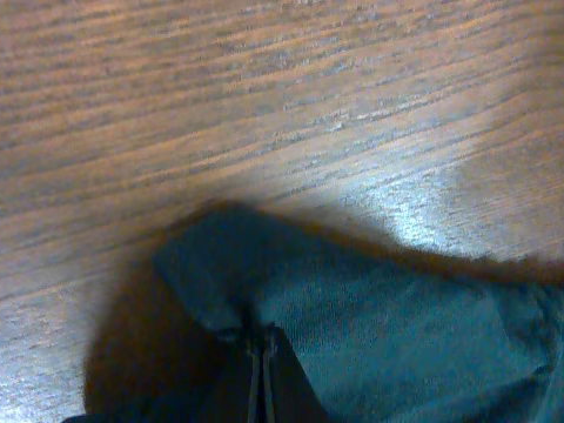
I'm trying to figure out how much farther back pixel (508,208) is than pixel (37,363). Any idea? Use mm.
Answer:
43
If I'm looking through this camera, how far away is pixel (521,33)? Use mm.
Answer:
131
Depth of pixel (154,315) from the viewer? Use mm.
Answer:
114
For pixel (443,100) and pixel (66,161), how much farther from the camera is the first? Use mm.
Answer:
32
